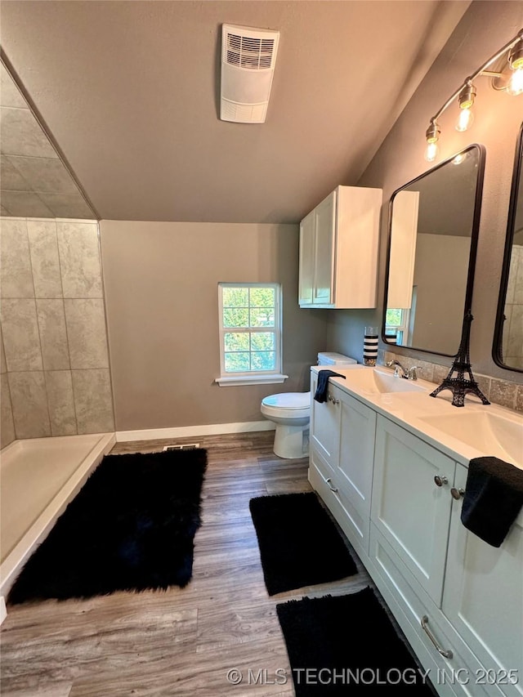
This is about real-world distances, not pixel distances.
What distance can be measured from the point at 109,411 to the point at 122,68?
8.38ft

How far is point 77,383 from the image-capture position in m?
2.63

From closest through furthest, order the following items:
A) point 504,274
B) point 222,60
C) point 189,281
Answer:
point 504,274 < point 222,60 < point 189,281

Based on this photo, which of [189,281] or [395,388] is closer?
[395,388]

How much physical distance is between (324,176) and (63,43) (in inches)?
66.7

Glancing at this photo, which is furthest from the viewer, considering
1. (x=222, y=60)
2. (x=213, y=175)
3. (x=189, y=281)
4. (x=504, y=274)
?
(x=189, y=281)

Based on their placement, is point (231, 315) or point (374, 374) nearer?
point (374, 374)

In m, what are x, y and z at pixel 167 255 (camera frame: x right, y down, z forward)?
(-0.88, -0.88, 2.62)

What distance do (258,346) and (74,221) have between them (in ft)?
6.60

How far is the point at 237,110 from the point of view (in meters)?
1.66

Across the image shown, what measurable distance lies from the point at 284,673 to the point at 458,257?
6.39 ft

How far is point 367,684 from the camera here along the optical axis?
1.01 m

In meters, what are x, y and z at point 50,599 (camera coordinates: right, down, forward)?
(-1.00, 1.18, 1.31)

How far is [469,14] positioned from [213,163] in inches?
60.4

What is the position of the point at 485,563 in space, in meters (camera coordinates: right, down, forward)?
(0.62, 0.59, 0.77)

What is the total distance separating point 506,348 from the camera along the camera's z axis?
47.6 inches

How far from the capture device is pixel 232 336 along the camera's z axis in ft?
9.63

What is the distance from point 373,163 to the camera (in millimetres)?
2064

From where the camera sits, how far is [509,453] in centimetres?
108

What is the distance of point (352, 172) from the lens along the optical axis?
86.0 inches

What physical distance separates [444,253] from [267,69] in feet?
4.46

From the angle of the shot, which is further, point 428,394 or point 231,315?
point 231,315

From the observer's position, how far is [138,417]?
2795 mm
